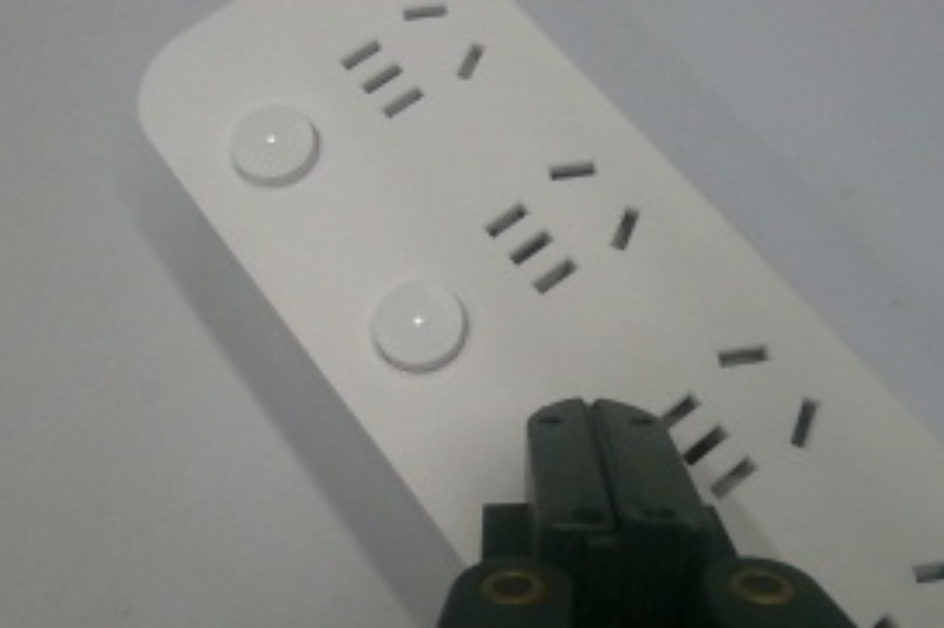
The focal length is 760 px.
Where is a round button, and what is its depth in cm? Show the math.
Location: (275, 137)
Endpoints: (230, 145), (317, 145)
Apparent size = 317 − 230 = 87 px
True size ≈ 1.5 cm
Depth = focal length × true size / apparent size = 760 × 1.5 / 87 = 13.1 cm
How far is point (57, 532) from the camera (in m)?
0.141
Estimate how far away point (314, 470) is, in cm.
14.5
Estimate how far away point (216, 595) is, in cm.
13.8
